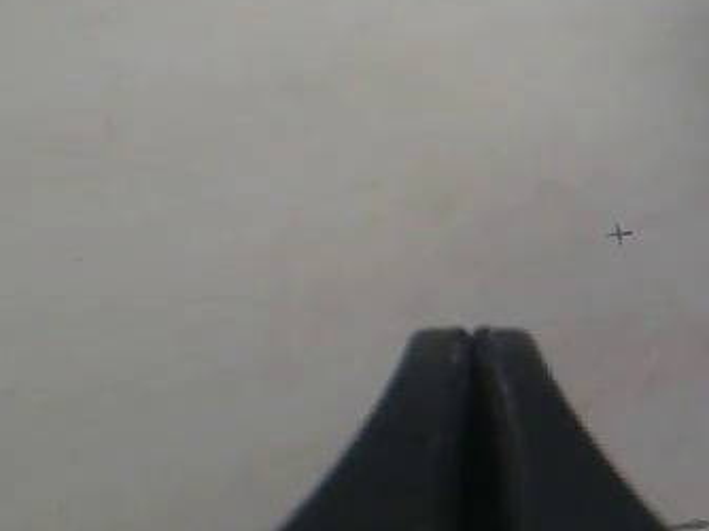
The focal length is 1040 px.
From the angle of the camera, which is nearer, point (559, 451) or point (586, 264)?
point (559, 451)

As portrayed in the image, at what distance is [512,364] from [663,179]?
309 millimetres

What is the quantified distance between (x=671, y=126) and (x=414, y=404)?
344 millimetres

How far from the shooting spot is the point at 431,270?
36.6 centimetres

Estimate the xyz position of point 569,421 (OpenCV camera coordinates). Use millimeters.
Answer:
(20, 14, 96)

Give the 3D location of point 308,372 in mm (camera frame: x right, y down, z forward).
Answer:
(-14, 33, 342)

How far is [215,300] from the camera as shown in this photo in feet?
1.17

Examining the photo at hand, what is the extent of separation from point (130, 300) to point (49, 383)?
0.04m

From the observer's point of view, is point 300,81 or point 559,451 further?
point 300,81

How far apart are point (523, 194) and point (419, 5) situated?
10.9 cm

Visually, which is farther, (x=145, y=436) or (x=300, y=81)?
(x=300, y=81)

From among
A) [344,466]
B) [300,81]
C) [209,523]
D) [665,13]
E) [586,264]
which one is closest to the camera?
[344,466]

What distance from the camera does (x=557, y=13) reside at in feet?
1.46

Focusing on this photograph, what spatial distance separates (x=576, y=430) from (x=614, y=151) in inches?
12.72

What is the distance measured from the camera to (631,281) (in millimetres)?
367

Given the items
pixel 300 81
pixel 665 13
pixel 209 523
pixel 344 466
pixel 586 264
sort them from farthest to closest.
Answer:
pixel 665 13
pixel 300 81
pixel 586 264
pixel 209 523
pixel 344 466

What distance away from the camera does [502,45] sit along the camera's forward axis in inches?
17.00

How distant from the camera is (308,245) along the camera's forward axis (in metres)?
0.37

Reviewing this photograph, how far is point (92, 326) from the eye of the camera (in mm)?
348

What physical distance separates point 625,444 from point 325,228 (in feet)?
0.41

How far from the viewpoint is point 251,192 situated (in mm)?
381

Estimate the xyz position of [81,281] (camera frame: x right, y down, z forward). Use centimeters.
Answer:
(-8.8, 0.4, 35.8)

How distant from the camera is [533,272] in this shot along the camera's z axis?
14.47 inches
